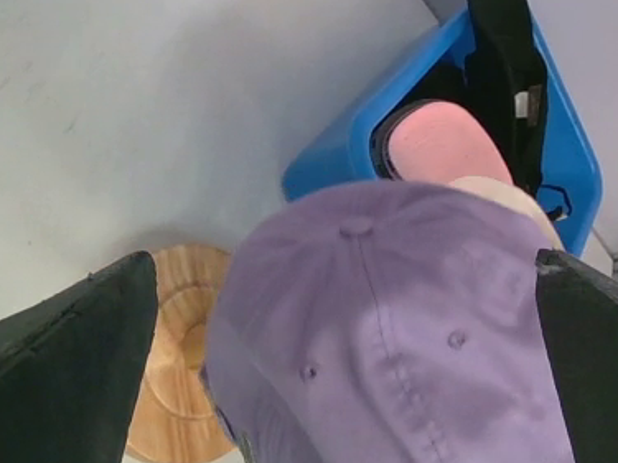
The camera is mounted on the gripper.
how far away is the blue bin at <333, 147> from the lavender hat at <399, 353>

28.1cm

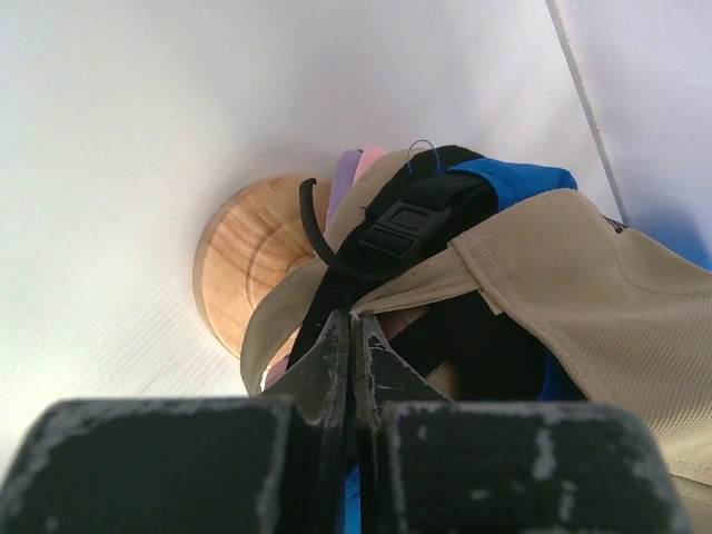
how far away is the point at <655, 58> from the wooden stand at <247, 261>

48.4cm

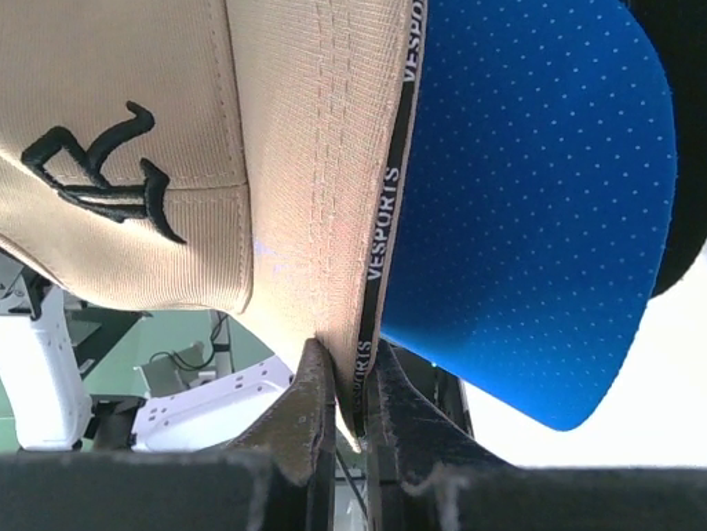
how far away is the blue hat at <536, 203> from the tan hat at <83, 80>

15.2cm

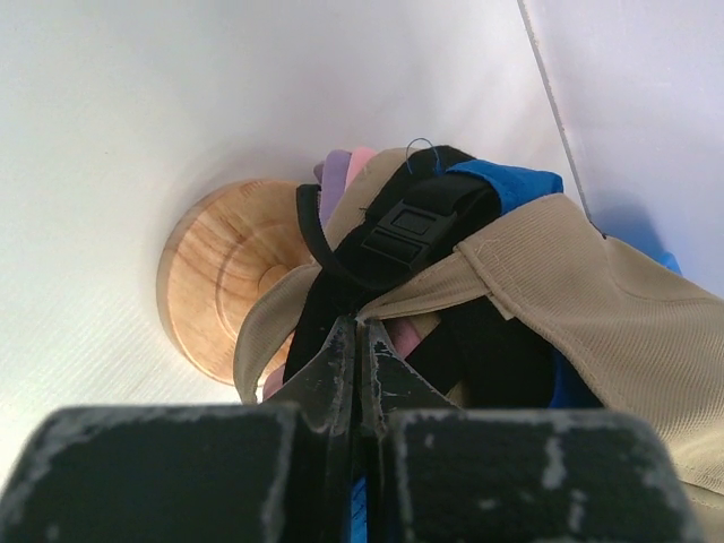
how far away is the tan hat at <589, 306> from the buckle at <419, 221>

6.5cm

